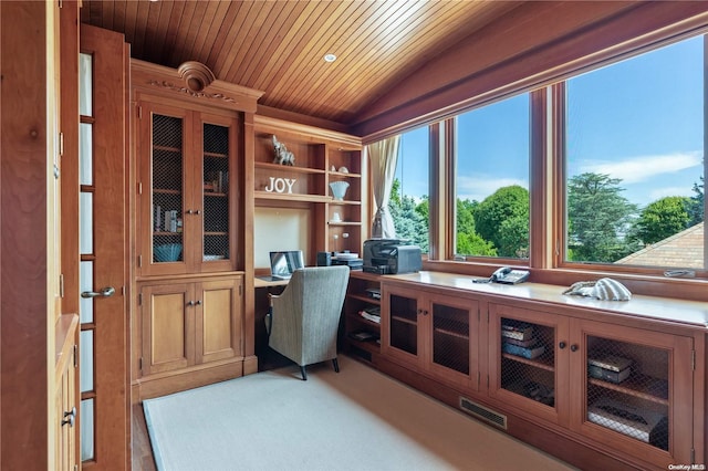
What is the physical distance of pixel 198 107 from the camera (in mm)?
2938

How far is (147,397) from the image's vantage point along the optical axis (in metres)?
2.68

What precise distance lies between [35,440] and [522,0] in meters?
3.38

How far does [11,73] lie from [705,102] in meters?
3.07

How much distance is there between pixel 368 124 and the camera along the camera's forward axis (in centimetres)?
415

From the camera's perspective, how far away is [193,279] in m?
2.88

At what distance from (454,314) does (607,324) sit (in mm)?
1013

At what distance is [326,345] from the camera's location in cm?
315

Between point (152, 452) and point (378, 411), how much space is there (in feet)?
4.75

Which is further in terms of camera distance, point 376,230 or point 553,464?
point 376,230

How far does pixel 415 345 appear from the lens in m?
2.93

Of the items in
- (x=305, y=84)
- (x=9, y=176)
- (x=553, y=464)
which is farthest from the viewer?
(x=305, y=84)

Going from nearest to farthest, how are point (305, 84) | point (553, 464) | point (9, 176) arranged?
1. point (9, 176)
2. point (553, 464)
3. point (305, 84)

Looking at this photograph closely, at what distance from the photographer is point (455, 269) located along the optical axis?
10.8 feet

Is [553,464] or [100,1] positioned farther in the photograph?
[100,1]

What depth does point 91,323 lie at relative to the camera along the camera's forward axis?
1.71 metres

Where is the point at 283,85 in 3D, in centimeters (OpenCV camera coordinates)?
(-70, -150, 346)

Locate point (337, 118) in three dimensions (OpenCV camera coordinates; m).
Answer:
(-0.20, -1.43, 4.23)

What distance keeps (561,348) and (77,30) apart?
2867mm

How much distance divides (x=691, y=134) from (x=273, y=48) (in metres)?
3.03

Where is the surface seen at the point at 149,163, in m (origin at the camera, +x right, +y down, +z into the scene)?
(-1.63, -0.58, 2.75)

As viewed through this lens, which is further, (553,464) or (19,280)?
(553,464)

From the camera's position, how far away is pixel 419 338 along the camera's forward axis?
9.17ft
